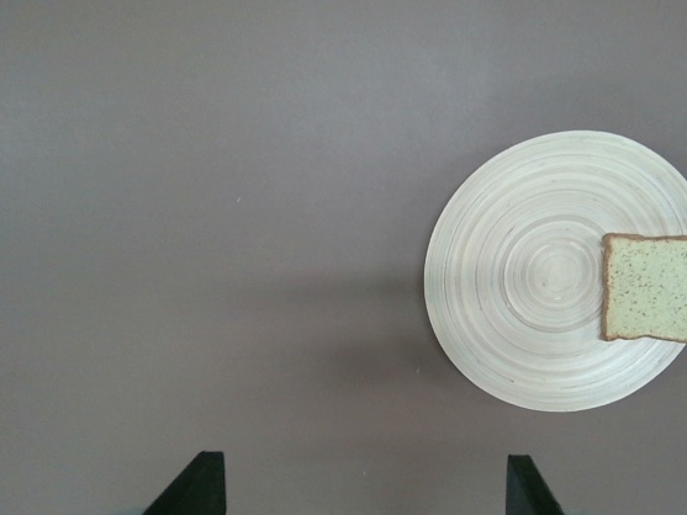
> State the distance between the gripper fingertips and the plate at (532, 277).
0.40 m.
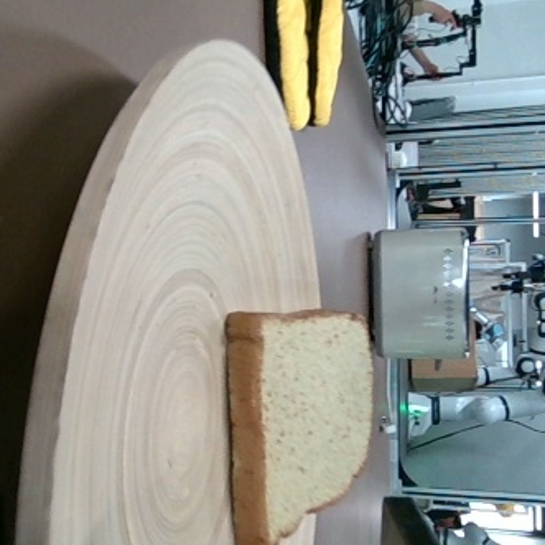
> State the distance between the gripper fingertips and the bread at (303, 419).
0.18 m.
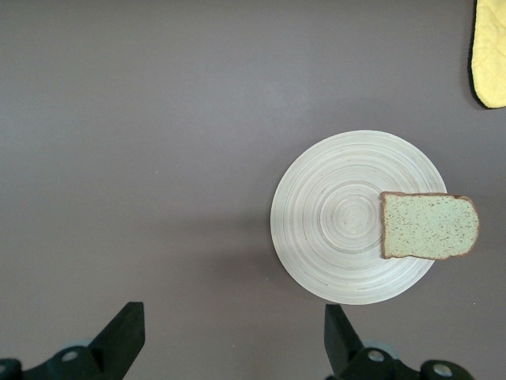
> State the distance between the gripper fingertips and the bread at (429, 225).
0.44 m.
